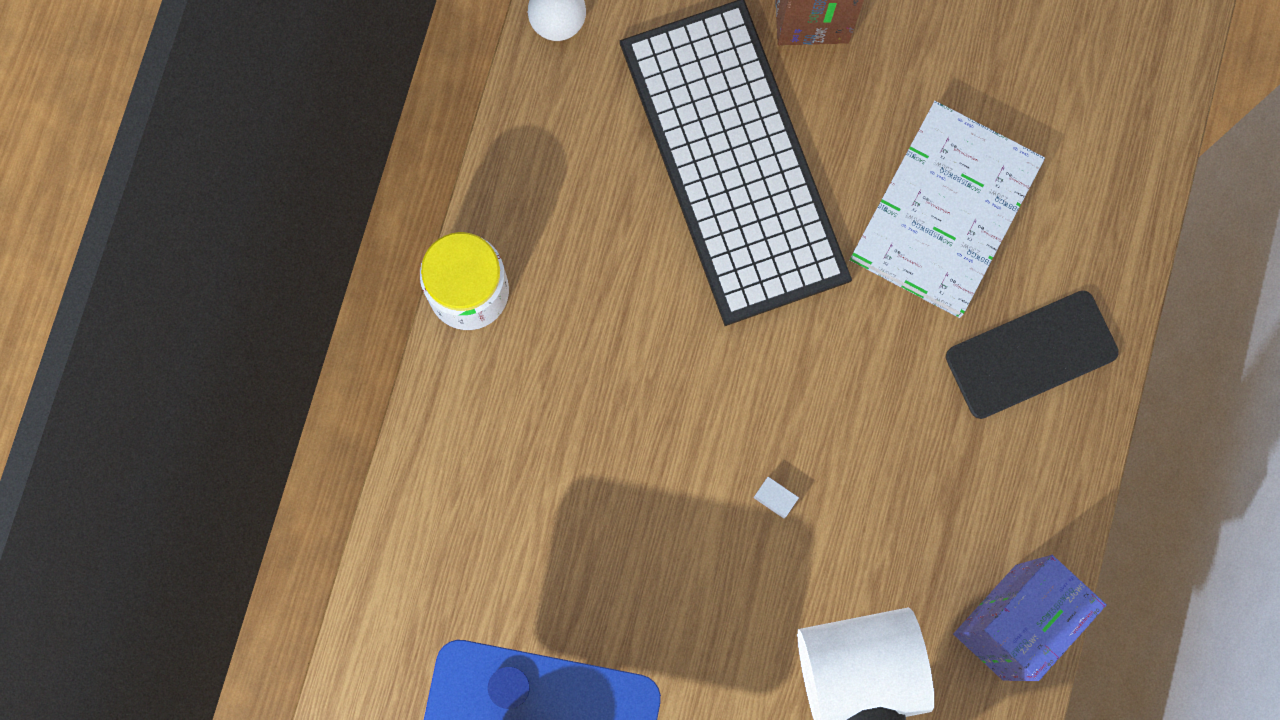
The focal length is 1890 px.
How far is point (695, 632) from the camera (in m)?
1.774
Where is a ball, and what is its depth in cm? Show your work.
Pixel: (556, 17)
Opposite edges: (529, 20), (584, 20)
Span in pixels = 584 - 529 = 55 px
Actual span ≈ 5.3 cm
Depth = focal length * actual span / span in pixels = 1890 * 5.3 / 55 = 182.1 cm
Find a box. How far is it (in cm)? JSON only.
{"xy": [1030, 619], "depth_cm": 162.3}
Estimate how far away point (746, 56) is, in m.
1.849
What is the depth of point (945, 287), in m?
1.808
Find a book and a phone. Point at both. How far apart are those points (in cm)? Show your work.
Book: pixel (947, 209), depth ≈ 182.0 cm
Phone: pixel (1031, 354), depth ≈ 181.2 cm
Gap across the image ≈ 16.0 cm
Depth gap = 182.0 - 181.2 = 0.8 cm
Distance = sqrt(gap across the image^2 + depth gap^2) = sqrt(16.0^2 + 0.8^2) = 16.0 cm
